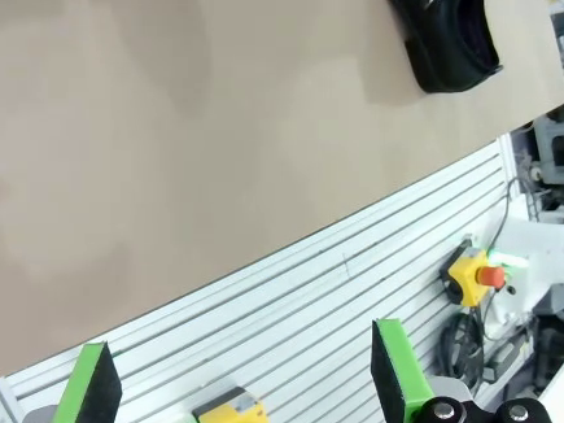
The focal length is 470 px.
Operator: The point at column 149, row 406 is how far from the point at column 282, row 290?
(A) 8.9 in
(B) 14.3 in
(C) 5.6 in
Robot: (A) 8.9 in
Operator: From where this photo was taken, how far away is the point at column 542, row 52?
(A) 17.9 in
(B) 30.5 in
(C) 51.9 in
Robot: (B) 30.5 in
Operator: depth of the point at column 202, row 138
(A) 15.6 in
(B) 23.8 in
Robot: (A) 15.6 in
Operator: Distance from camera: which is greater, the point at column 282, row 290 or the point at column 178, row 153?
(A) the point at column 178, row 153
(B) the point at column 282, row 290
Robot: (B) the point at column 282, row 290
